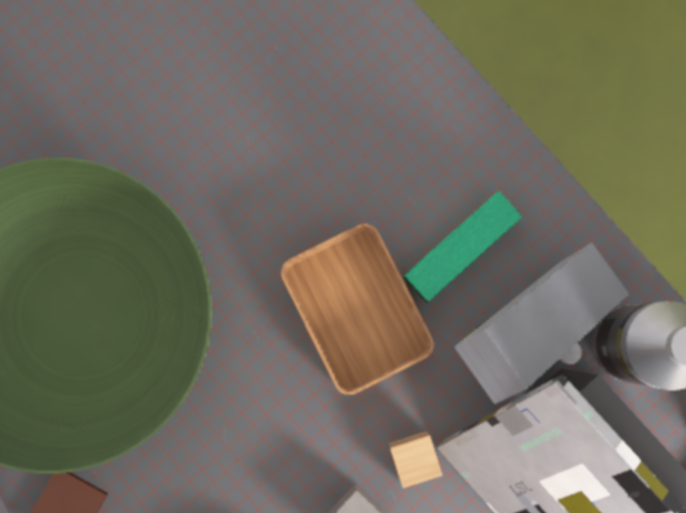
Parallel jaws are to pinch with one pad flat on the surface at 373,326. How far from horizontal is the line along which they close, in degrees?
90

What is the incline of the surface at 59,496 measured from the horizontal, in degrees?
0

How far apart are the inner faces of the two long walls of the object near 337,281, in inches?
3

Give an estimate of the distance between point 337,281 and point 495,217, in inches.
6

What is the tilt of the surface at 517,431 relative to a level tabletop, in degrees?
58

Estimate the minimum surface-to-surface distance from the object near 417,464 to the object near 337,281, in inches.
2

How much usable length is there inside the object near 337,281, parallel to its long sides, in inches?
5

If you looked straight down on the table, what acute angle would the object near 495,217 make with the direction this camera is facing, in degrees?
52

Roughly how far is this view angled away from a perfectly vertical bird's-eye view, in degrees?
4

